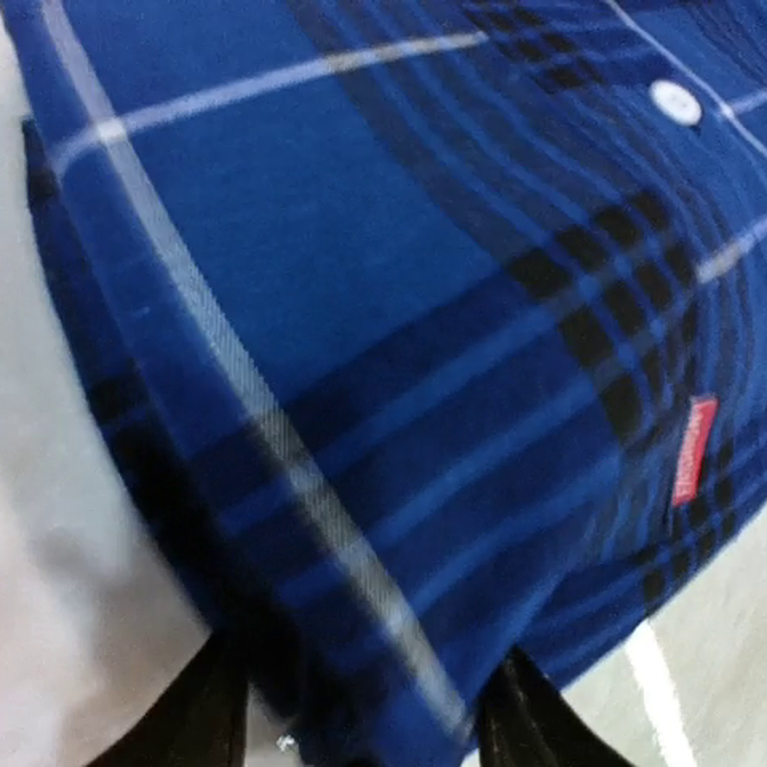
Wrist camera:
Aligning the TCP with the plaid shirt @ <459, 321> requires a shift to the right.
Moving straight along its axis, the tool tip reaches the level of the plaid shirt @ <459, 321> after 2 inches.
On the wrist cam picture, the plaid shirt @ <459, 321> is away from where the fingers aim, vertically, by 2 inches up.
